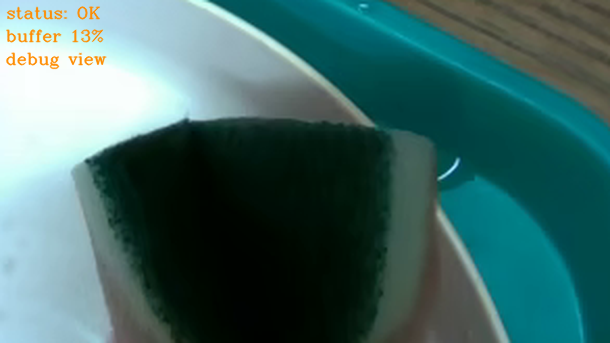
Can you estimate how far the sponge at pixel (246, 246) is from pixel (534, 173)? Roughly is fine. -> Approximately 5 cm.
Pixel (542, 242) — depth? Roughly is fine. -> Approximately 12 cm.
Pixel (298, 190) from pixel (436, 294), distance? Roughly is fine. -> Approximately 3 cm.
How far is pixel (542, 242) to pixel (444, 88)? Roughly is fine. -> Approximately 3 cm.
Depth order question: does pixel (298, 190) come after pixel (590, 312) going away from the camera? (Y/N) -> N.
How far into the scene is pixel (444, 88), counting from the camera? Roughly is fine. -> Approximately 12 cm.
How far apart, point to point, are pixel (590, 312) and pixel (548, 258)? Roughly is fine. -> Approximately 1 cm.
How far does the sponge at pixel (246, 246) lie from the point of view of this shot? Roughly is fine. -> Approximately 9 cm.
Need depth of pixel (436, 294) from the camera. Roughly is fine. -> Approximately 11 cm.
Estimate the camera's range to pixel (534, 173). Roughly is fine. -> Approximately 12 cm.
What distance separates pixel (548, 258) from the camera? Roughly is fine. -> Approximately 12 cm.
